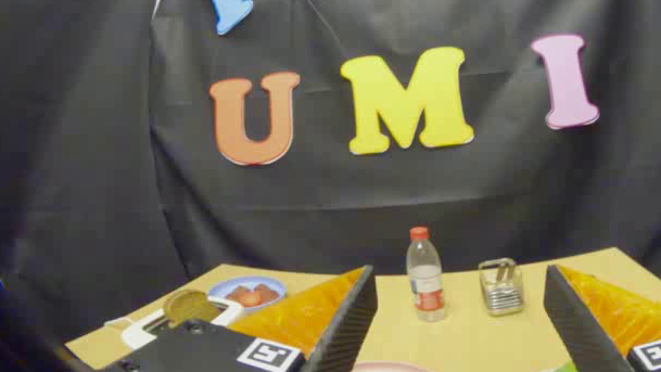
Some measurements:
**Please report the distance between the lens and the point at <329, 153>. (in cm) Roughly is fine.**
101 centimetres

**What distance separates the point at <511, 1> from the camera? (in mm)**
772 millimetres

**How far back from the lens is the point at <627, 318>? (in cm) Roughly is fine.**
8 centimetres

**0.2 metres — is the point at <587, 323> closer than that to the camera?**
yes

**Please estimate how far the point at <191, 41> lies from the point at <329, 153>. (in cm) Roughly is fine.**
69 centimetres

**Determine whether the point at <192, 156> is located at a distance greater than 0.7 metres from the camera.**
yes

